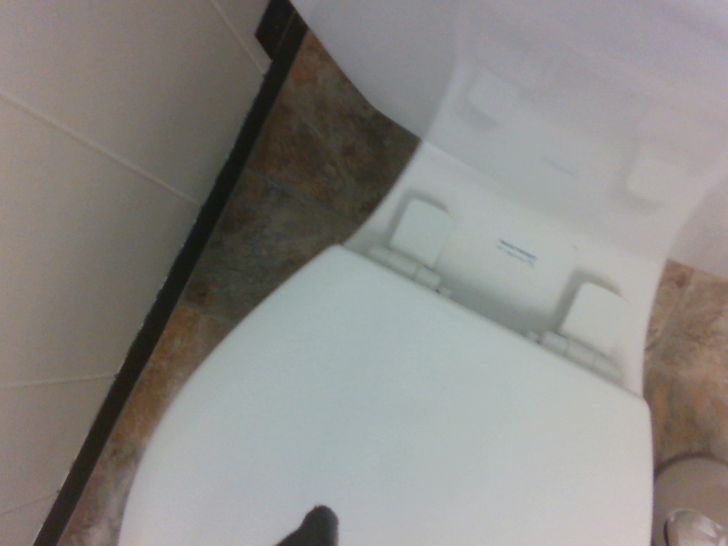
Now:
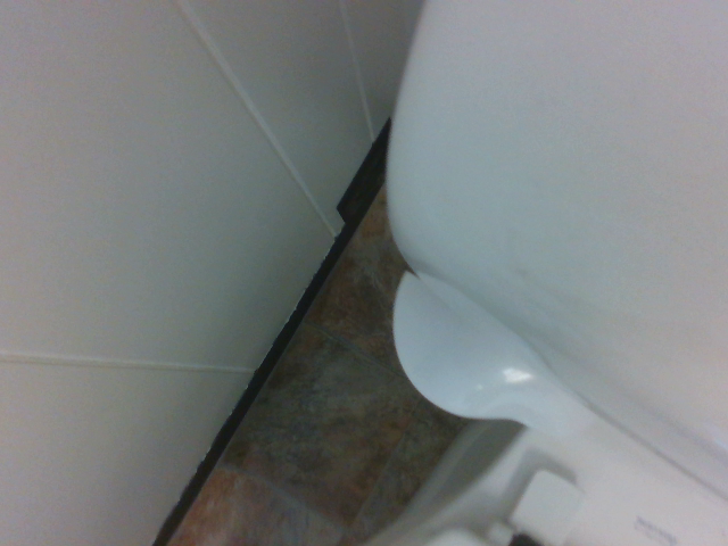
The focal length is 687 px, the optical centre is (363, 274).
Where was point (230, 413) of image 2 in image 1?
[182, 246]
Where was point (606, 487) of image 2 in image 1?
[473, 214]
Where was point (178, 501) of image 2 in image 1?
[141, 328]
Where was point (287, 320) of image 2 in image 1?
[227, 158]
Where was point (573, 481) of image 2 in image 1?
[444, 209]
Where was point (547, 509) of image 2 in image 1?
[420, 232]
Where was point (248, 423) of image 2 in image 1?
[205, 267]
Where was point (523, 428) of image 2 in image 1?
[401, 173]
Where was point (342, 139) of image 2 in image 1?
out of view
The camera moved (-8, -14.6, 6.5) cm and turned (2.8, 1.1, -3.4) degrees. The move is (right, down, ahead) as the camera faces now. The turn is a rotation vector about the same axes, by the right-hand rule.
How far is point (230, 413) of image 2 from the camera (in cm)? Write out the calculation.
Match in image 1: (182, 246)
Lens distortion: small
With the camera's turn undone = (182, 246) rotated by (-2.8, -1.1, 3.4) degrees = (169, 268)
Shift in y = 268 - 413 = -145 px
Pixels from centre = 268 - 274 = -6 px
Depth = (focal length · move down - pixels from centre · move ahead) / shift = (687 · (-14.6) - (-6) · 6.5) / (-145) = (-10030.2 - (-39)) / (-145) = -9991.2 / (-145) = 68.9 cm
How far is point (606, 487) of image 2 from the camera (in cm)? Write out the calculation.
Match in image 1: (473, 214)
Lens distortion: small
With the camera's turn undone = (473, 214) rotated by (-2.8, -1.1, 3.4) degrees = (462, 254)
Shift in y = 254 - 487 = -233 px
Pixels from centre = 254 - 274 = -20 px
Depth = (focal length · move down - pixels from centre · move ahead) / shift = (687 · (-14.6) - (-20) · 6.5) / (-233) = (-10030.2 - (-130)) / (-233) = -9900.2 / (-233) = 42.5 cm
